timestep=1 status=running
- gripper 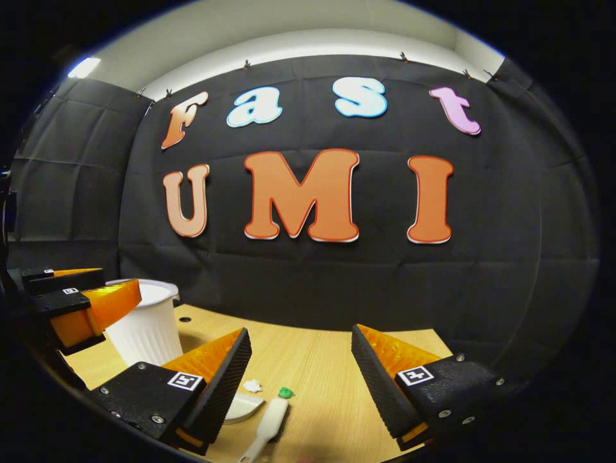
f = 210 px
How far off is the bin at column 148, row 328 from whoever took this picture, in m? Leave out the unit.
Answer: 0.259
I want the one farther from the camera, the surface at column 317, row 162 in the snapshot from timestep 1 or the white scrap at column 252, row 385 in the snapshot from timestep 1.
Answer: surface at column 317, row 162 in the snapshot from timestep 1
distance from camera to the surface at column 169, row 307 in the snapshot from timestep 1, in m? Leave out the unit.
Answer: 0.323
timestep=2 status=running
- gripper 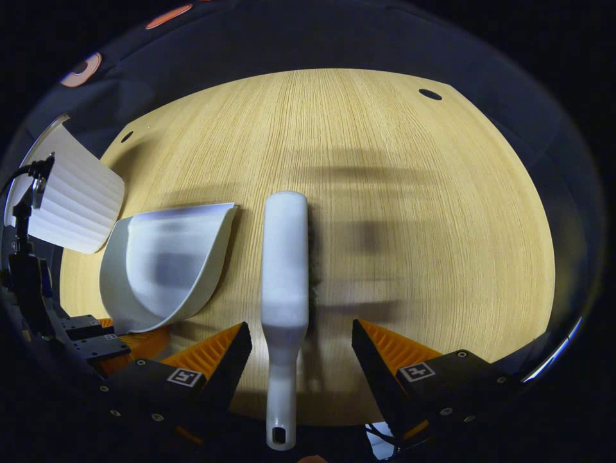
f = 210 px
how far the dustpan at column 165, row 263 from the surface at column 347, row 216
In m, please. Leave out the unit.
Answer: 0.200
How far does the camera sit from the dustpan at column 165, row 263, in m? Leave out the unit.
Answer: 0.183
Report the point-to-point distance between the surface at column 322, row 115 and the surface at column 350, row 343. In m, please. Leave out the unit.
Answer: 0.303
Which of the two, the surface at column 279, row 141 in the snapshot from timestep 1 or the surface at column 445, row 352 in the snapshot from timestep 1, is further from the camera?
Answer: surface at column 279, row 141 in the snapshot from timestep 1
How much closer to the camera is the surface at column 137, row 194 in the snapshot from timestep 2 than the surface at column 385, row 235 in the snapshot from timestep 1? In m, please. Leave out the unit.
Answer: 0.254
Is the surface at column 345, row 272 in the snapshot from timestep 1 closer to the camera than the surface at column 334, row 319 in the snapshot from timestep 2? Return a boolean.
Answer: False
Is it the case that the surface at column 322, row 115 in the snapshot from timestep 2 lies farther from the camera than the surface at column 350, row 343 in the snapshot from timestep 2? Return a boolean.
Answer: True
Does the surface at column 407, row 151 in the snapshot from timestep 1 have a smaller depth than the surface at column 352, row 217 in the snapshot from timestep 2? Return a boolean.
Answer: False
